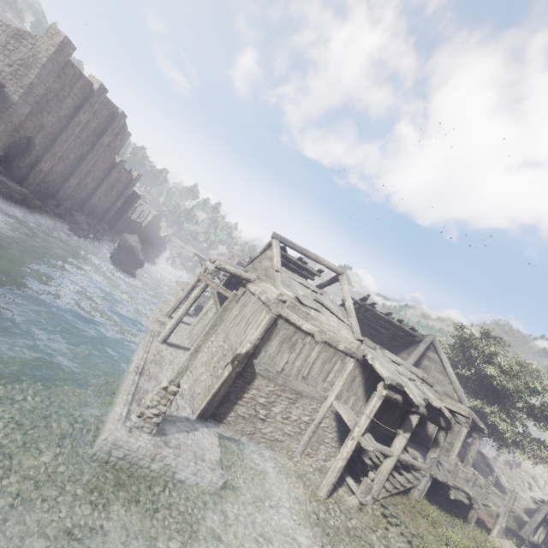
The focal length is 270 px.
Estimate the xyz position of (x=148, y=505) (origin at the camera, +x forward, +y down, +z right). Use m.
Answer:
(6.92, 5.85, -3.17)

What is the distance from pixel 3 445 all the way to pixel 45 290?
10.7 meters

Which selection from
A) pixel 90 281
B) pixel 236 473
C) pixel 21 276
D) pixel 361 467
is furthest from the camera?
pixel 90 281

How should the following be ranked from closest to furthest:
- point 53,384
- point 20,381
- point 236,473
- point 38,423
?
point 38,423 < point 20,381 < point 53,384 < point 236,473

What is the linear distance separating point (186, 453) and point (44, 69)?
2898 centimetres

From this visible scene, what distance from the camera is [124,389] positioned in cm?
966

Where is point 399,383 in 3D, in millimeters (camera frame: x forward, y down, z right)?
(10805, 4305, 4947)

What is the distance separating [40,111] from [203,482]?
30560 mm

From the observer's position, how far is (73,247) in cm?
2523

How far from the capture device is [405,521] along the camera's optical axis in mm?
10734

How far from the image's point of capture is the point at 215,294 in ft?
29.0

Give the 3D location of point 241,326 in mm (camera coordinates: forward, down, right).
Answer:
(12734, 2447, -1492)

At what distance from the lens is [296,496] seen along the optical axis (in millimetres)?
10203

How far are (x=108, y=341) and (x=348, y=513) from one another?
13.1 meters

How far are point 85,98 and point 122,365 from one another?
2680 cm

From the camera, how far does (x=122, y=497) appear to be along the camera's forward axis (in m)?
6.88

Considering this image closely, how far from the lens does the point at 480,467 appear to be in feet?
94.7

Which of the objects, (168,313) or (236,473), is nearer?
(236,473)

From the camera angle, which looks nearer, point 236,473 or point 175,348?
point 236,473

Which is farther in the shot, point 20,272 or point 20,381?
point 20,272

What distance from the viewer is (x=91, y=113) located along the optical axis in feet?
88.7

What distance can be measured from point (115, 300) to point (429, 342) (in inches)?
906

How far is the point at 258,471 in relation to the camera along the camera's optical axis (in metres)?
10.5
